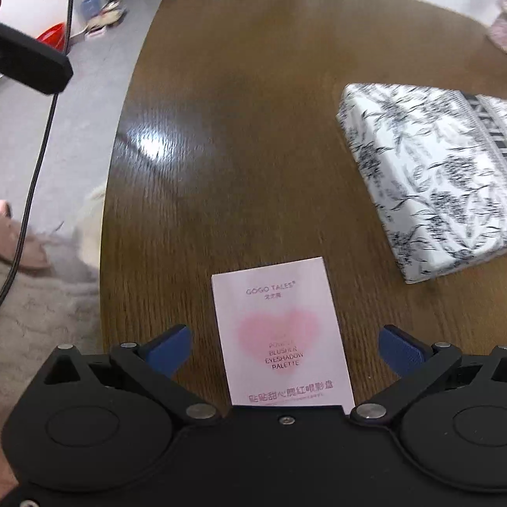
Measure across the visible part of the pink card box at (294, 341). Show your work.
Physical span: about 7.1 cm
Edge pixels: (223, 353), (340, 334)
Apparent span = sqrt((340 - 223)^2 + (353 - 334)^2) = 119 px
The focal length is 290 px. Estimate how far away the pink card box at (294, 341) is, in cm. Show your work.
Depth = focal length * physical span / apparent span = 290 * 7.1 / 119 = 17.3 cm
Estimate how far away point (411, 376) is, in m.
0.068
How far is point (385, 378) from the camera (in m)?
0.166
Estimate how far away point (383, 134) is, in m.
0.188
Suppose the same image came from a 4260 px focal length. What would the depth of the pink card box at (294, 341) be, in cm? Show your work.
Depth = focal length * physical span / apparent span = 4260 * 7.1 / 119 = 254.2 cm
